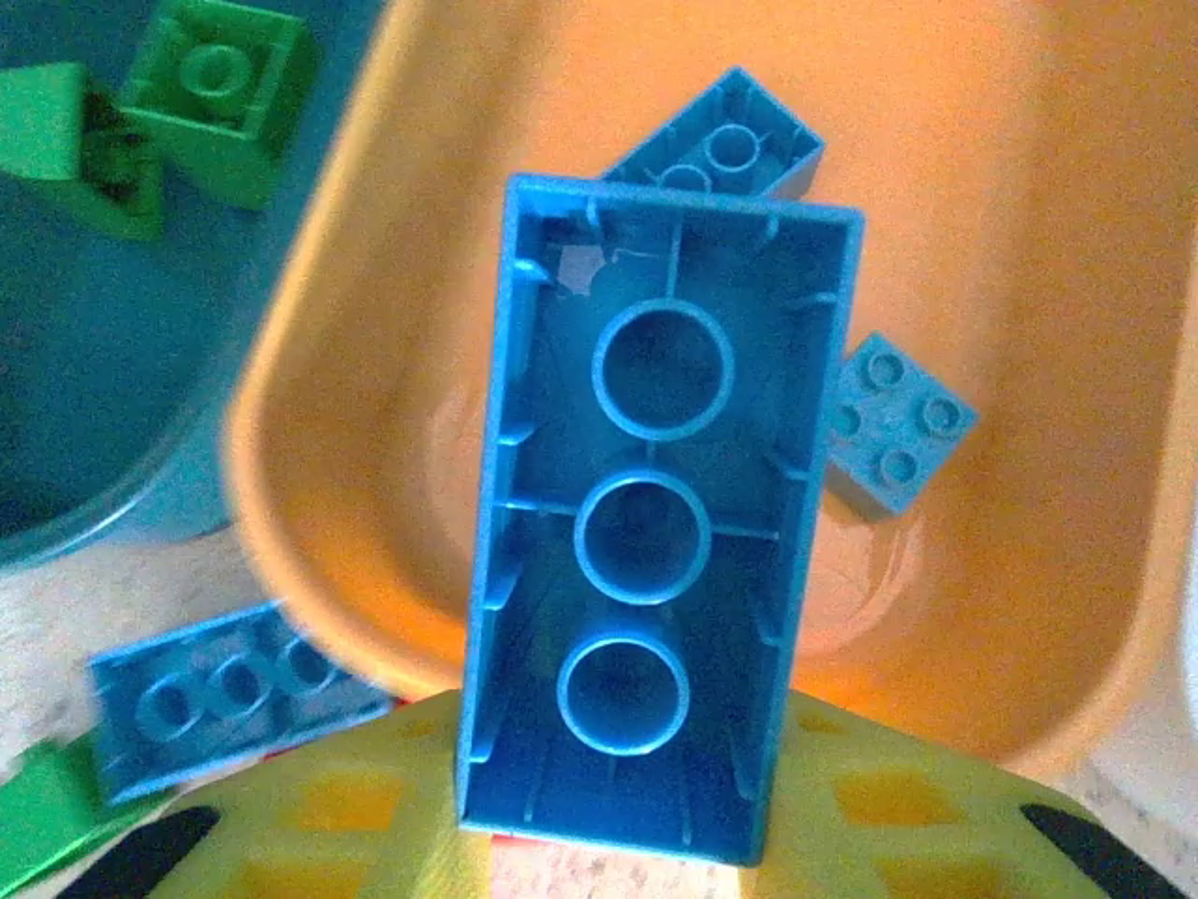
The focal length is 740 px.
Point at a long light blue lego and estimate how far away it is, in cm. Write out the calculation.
Position in the image: (671, 319)
Endpoints: (604, 842), (687, 194)
Size in pixels = sqrt((687 - 604)^2 + (842 - 194)^2) = 653 px
Physical size: about 6.6 cm
Depth = focal length * physical size / size in pixels = 740 * 6.6 / 653 = 7.5 cm
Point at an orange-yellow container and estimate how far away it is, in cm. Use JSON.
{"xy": [1013, 141], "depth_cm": 19.4}
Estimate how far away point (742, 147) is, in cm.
18.0
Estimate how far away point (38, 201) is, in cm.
20.5
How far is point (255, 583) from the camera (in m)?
0.188
